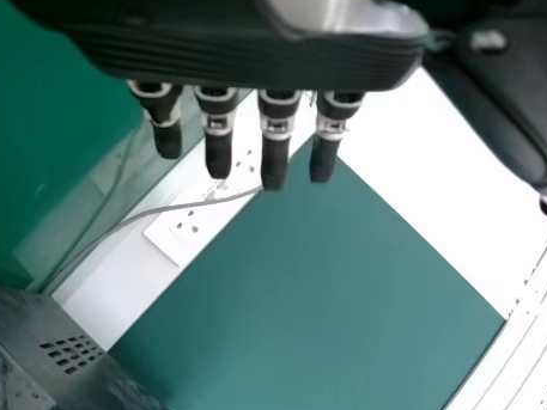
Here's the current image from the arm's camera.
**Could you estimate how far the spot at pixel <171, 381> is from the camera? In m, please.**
0.644 meters.

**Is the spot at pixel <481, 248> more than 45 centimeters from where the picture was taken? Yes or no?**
Yes.

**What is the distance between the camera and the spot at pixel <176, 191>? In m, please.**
0.666 meters.

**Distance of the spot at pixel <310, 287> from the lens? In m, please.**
0.702 meters.

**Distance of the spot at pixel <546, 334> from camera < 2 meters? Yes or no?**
Yes.

